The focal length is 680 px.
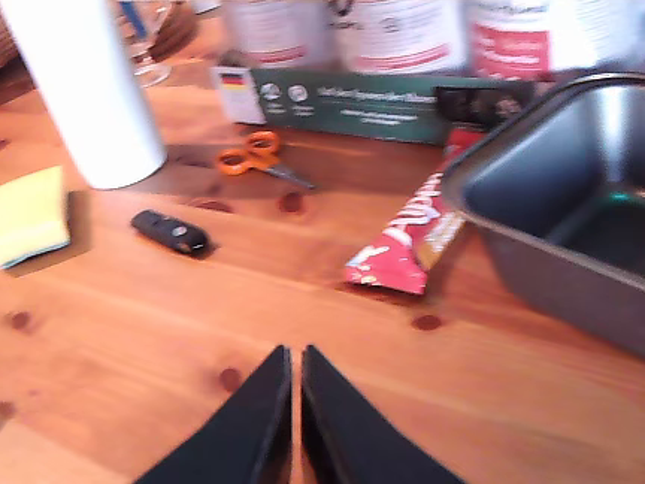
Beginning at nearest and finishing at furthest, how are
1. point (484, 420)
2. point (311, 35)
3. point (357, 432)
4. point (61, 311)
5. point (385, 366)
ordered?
point (357, 432) → point (484, 420) → point (385, 366) → point (61, 311) → point (311, 35)

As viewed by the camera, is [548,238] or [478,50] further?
[478,50]

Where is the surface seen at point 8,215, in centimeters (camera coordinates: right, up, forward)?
(-22.6, 1.9, 47.7)

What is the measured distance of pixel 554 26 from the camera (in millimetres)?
391

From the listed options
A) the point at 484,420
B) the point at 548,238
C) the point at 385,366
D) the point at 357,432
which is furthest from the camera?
the point at 548,238

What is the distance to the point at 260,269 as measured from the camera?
0.412 meters

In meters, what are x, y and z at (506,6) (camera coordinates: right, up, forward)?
(0.106, 0.136, 0.395)

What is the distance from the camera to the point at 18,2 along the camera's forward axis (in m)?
0.446

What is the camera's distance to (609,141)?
38.7 centimetres

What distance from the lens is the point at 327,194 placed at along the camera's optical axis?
0.463 m

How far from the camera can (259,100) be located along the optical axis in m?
0.547

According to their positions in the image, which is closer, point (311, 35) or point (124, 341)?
point (124, 341)

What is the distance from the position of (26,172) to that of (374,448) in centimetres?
57.3

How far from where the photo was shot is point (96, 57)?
0.476m

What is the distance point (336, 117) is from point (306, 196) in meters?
0.082

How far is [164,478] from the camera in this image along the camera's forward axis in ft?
0.271

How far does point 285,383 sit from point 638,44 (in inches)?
15.82

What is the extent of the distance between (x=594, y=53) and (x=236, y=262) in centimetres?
24.6

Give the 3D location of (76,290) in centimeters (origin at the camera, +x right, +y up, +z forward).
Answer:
(-15.9, -3.1, 43.3)

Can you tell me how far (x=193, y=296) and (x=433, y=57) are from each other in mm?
221

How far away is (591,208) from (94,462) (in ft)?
0.970

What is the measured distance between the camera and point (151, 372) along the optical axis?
35.9 cm

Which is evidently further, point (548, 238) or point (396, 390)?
point (548, 238)
